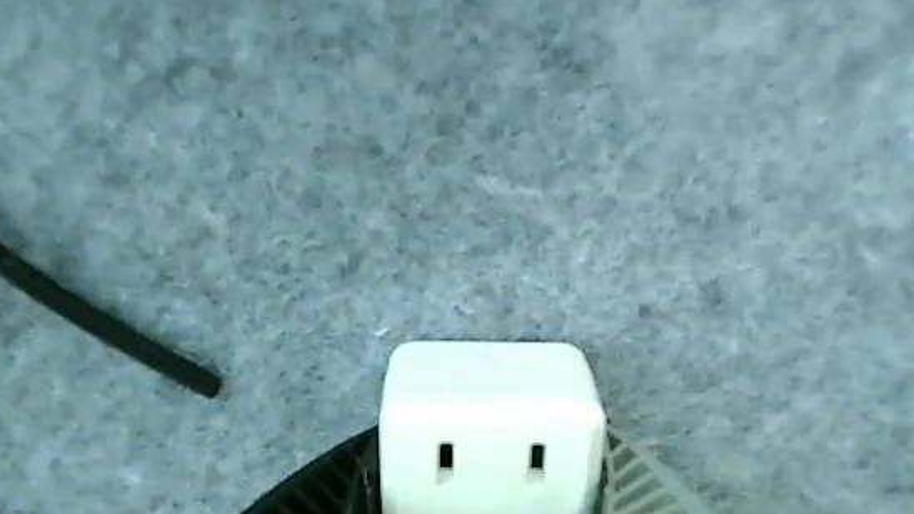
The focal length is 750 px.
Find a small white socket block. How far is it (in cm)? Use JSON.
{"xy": [494, 428], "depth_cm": 10.7}
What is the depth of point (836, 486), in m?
0.13
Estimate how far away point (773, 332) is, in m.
0.12
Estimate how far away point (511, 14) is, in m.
0.10
